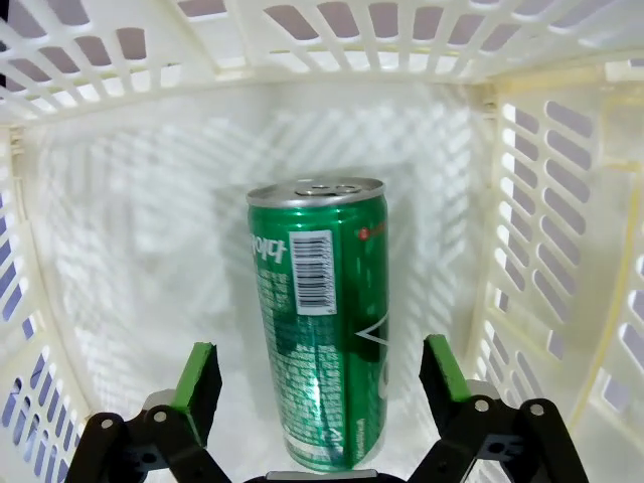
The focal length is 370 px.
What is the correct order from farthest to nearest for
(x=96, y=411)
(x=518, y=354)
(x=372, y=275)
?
(x=96, y=411), (x=518, y=354), (x=372, y=275)

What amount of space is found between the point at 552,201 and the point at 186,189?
152 millimetres

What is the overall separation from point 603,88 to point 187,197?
167 millimetres

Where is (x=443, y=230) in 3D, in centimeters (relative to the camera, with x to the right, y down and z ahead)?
(6.0, -0.8, 17.1)

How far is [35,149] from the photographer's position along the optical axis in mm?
136

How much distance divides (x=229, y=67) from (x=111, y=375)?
0.173 m

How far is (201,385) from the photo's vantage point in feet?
0.372

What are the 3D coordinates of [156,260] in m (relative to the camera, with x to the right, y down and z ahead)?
(-0.077, 0.006, 0.161)

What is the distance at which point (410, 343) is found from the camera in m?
0.188

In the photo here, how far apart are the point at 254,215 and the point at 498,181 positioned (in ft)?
0.374

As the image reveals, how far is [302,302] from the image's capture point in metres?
0.121

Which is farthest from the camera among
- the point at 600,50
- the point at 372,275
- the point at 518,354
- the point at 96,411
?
the point at 96,411

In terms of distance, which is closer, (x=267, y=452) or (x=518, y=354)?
(x=518, y=354)

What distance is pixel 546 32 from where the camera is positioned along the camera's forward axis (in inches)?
2.75

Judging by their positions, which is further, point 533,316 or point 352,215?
point 533,316

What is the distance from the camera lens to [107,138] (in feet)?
0.463

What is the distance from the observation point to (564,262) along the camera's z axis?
0.114 meters

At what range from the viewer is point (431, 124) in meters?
0.155

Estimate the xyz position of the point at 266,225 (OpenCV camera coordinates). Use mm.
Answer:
(-18, -7, 118)

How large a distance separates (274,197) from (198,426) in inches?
3.08

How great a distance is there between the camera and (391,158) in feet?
0.520

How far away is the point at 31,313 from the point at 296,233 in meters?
0.147
